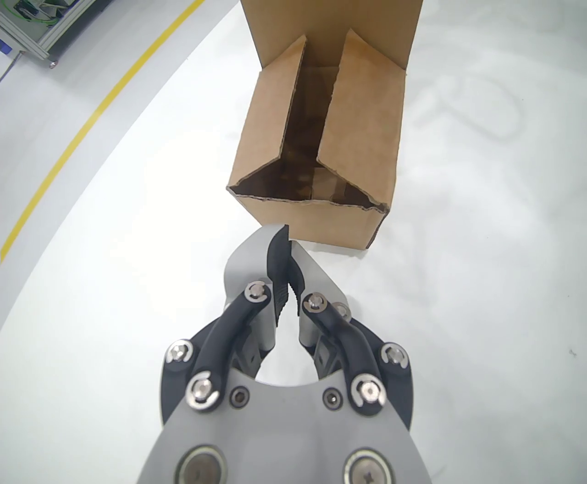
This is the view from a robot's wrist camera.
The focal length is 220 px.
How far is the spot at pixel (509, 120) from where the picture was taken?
~17.0 centimetres
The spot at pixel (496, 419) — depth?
~12.9 centimetres
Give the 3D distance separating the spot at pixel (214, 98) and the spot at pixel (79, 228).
~21.8 centimetres
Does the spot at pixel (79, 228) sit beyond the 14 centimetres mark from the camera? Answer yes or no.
Yes
